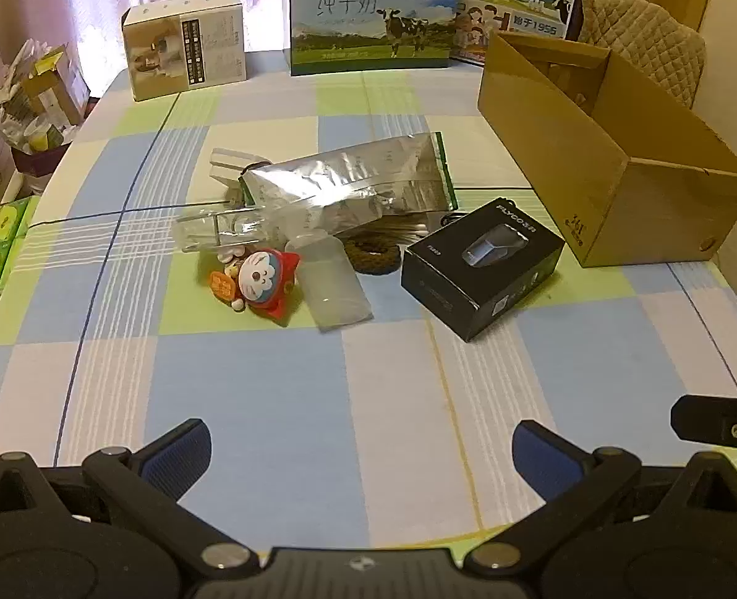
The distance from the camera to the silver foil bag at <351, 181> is 0.393 meters.
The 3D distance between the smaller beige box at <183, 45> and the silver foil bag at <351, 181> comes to 0.416 meters.
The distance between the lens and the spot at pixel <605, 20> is 0.707 meters.
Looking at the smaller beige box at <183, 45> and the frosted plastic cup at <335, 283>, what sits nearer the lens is the frosted plastic cup.
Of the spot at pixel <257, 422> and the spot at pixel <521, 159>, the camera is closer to the spot at pixel <257, 422>.
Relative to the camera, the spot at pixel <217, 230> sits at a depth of 0.348 meters.
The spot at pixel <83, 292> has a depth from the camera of 0.368 meters.
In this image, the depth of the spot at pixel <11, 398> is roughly 0.290 meters.
